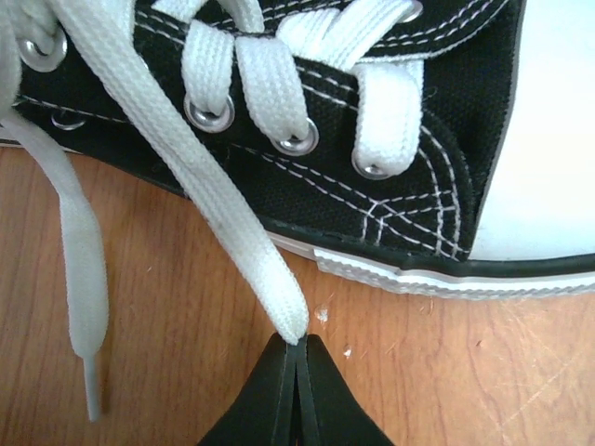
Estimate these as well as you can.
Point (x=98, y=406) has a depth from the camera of 11.0 centimetres.
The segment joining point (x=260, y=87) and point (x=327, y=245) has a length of 3.6 centimetres.
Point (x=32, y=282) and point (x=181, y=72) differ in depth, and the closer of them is point (x=181, y=72).
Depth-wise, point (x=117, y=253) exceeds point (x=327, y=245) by 3.6 centimetres.
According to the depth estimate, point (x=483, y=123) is 6.6 centimetres from the camera.
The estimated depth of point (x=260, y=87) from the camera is 6.4 centimetres.
